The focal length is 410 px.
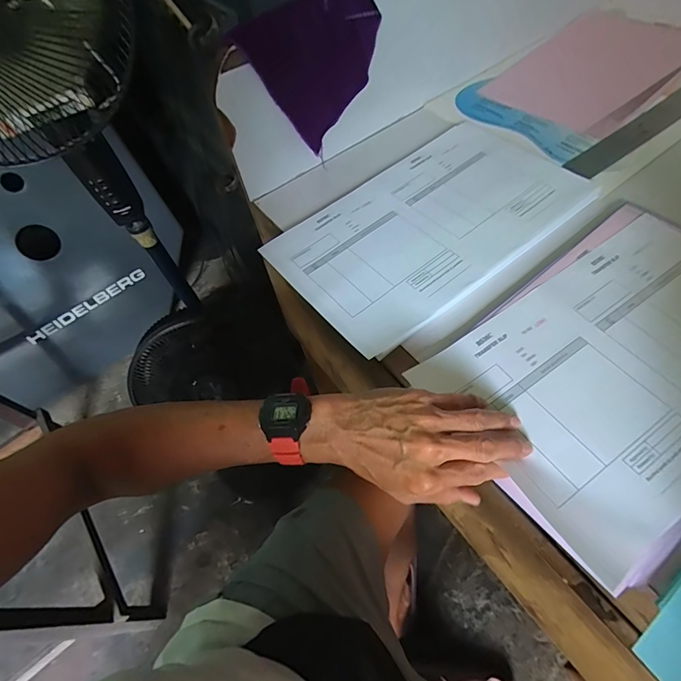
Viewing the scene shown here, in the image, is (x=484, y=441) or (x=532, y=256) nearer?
(x=484, y=441)

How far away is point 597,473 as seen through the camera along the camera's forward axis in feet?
1.084

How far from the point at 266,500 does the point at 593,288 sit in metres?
1.009

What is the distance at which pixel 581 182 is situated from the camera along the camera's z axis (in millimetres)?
525

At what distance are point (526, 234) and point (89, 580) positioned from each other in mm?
1346

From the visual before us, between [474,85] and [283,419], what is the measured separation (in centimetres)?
67.2

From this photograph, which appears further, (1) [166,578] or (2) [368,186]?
(1) [166,578]

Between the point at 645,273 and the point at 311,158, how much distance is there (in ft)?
1.451

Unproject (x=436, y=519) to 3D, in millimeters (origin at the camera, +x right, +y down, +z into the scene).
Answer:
(252, 470, 1076)

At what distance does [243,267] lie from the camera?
68.09 inches

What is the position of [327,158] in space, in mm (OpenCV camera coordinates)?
(-20, -274, 618)

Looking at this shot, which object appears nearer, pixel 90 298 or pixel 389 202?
pixel 389 202

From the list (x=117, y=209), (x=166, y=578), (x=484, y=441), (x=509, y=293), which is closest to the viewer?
(x=484, y=441)

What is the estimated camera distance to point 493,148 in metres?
0.575

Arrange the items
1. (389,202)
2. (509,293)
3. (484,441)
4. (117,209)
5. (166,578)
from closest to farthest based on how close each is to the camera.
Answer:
1. (484,441)
2. (509,293)
3. (389,202)
4. (117,209)
5. (166,578)

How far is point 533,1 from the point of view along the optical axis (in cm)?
63.5

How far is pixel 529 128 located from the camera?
60.6cm

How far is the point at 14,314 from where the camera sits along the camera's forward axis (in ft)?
4.099

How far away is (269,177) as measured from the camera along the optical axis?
579 millimetres

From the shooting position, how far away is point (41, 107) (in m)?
0.596

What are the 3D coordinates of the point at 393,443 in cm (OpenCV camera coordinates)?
(4.0, 7.8, 31.0)

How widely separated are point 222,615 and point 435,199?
0.559 metres

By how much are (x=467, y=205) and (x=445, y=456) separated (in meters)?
0.344
